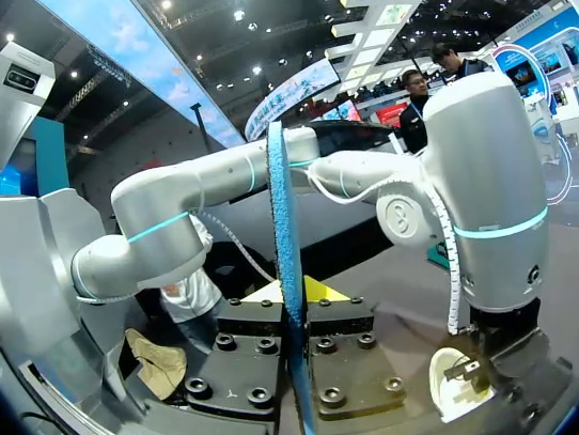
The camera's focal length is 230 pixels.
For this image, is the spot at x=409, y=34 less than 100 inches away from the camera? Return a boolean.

False

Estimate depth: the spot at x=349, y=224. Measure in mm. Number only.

2729

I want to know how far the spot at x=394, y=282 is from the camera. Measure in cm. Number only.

69.8

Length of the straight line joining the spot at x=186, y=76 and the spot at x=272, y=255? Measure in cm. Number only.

501.7

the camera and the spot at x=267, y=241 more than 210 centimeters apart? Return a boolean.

True

